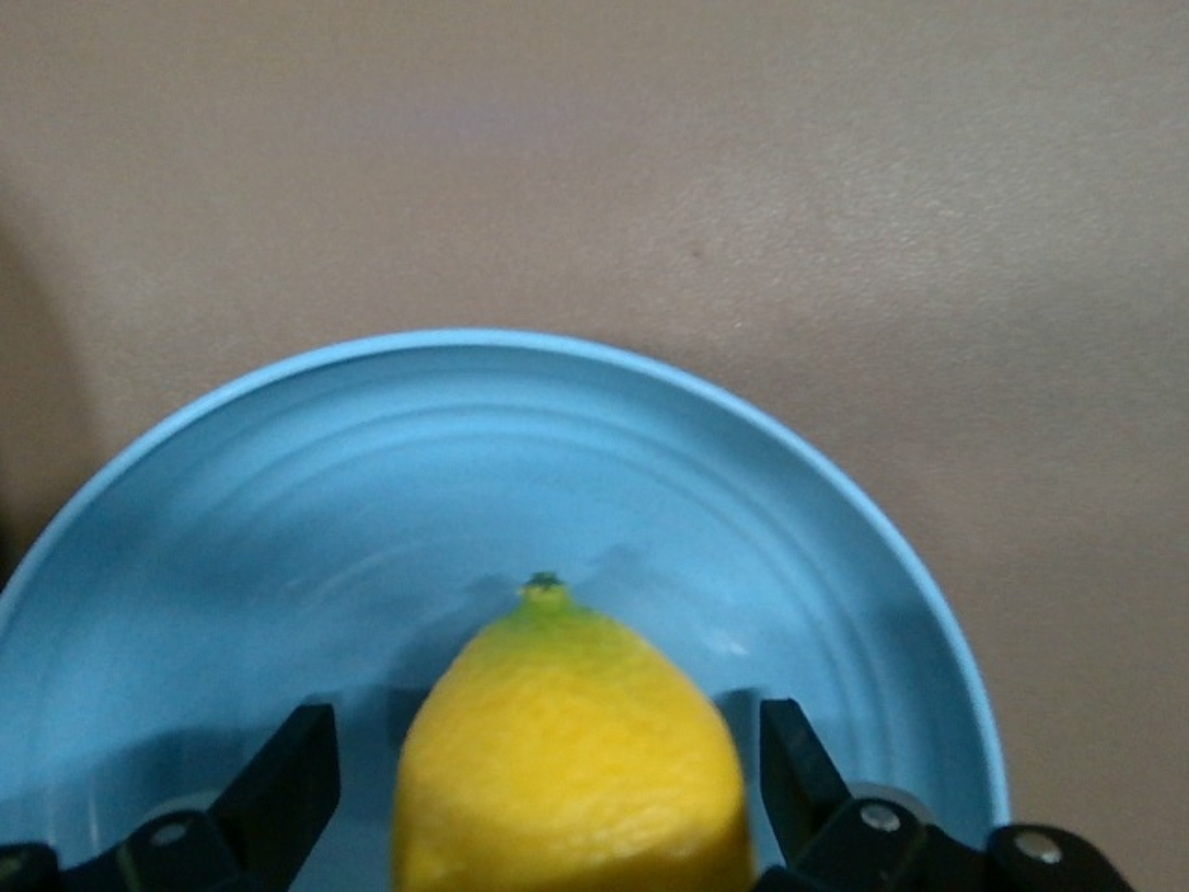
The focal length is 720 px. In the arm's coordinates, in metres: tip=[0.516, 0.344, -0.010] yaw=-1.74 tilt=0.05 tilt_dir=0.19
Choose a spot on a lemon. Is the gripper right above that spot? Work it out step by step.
Lemon: at (573, 759)
Going straight down, the gripper lands at: (551, 710)
Error right in the image ≈ 0.008 m
Error up in the image ≈ 0.019 m, after correcting for the viewing angle (in raw pixels, the point is below the landing spot)
Image right, in the arm's axes = (cos(yaw), sin(yaw)) = (cos(-1.74), sin(-1.74)) = (-0.168, -0.986)
Image up, in the arm's axes = (-sin(yaw), cos(yaw)) = (0.986, -0.168)
Move = error right · image right + error up · image up = 0.008 · (-0.168, -0.986) + 0.019 · (0.986, -0.168) = (0.017, -0.011) m
New position = tip + move = (0.516, 0.344) + (0.017, -0.011) = (0.533, 0.333) m
Length of the move = √(0.017² + (-0.011)²) = 0.02025 m
Lined up (within 0.02 m)? 0.02025 ≥ 0.02, so no
